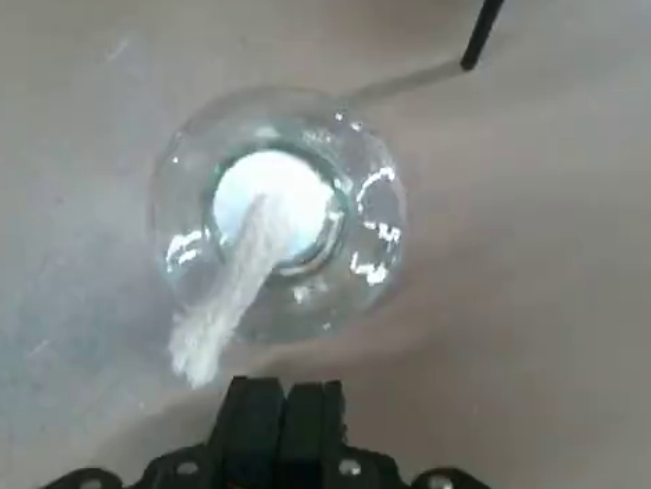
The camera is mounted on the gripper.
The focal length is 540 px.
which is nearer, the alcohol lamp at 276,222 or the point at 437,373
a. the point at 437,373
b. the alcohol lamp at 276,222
b.

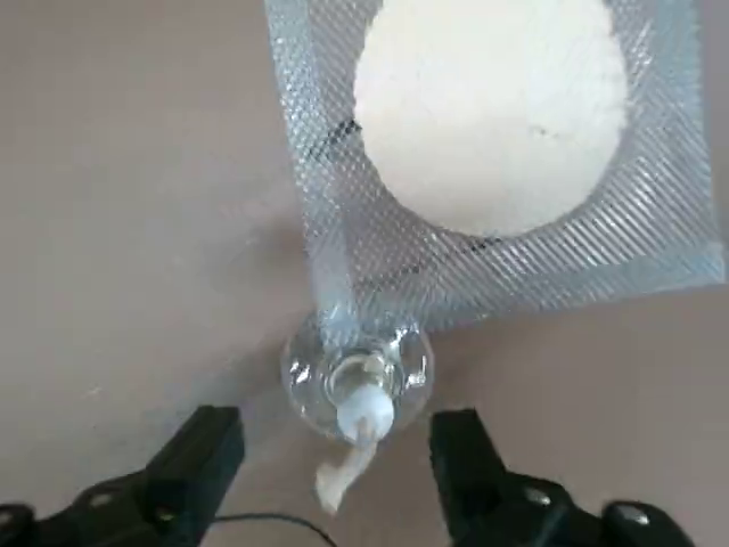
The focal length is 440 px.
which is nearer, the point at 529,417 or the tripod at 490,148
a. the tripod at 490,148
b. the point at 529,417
a.

